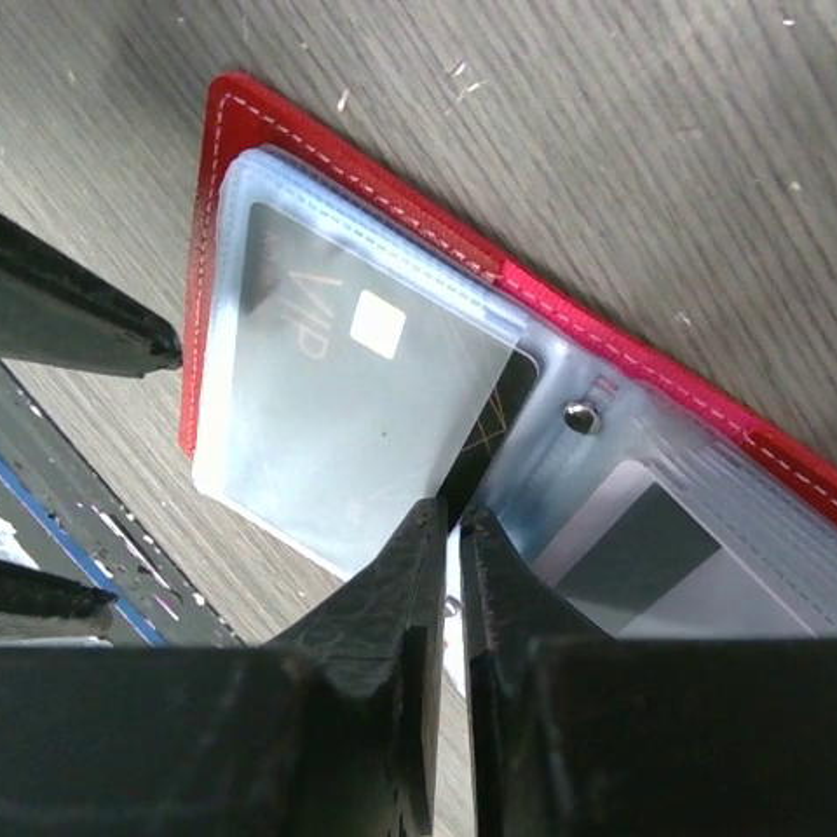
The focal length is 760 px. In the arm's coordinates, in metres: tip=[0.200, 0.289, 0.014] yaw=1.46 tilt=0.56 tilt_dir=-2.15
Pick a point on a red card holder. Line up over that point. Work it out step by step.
Red card holder: pixel (251, 121)
Spot straight below the gripper: (467, 500)
Offset right in the picture ≈ -0.039 m
Offset up in the picture ≈ 0.070 m
Picture right, in the arm's axes = (cos(yaw), sin(yaw)) = (cos(1.46), sin(1.46)) = (0.111, 0.994)
Picture up, in the arm's axes = (-sin(yaw), cos(yaw)) = (-0.994, 0.111)
Move = offset right · picture right + offset up · picture up = -0.039 · (0.111, 0.994) + 0.070 · (-0.994, 0.111) = (-0.074, -0.031) m
Goal = tip + move = (0.200, 0.289) + (-0.074, -0.031) = (0.126, 0.258) m
Distance to move = √((-0.074)² + (-0.031)²) = 0.080 m
Lined up before the move (within 0.02 m)? 0.080 ≥ 0.02, so no
